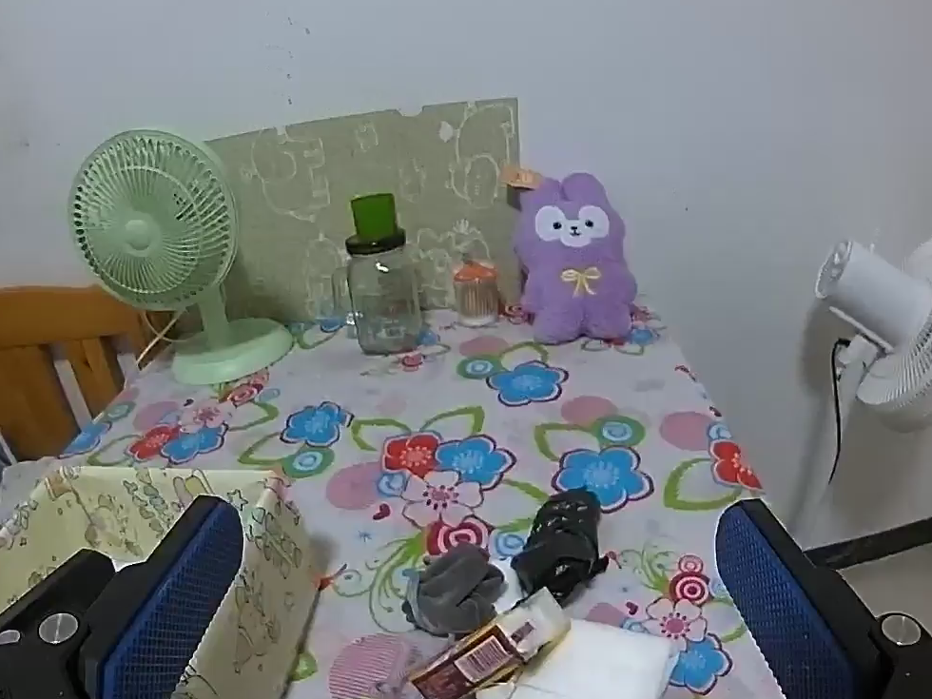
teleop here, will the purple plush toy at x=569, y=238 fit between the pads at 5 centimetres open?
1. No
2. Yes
1
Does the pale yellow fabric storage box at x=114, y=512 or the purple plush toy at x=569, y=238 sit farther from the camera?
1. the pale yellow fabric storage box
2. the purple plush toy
2
